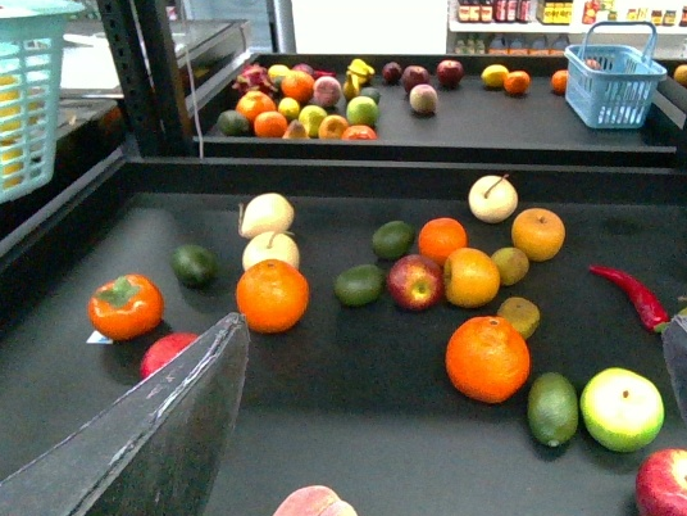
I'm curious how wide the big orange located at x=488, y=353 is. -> 95 mm
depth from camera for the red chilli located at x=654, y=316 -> 687 mm
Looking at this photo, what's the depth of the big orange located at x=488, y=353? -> 563 mm
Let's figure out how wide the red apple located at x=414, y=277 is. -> 78 mm
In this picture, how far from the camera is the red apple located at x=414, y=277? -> 695 mm
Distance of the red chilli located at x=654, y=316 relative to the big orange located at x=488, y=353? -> 273 mm
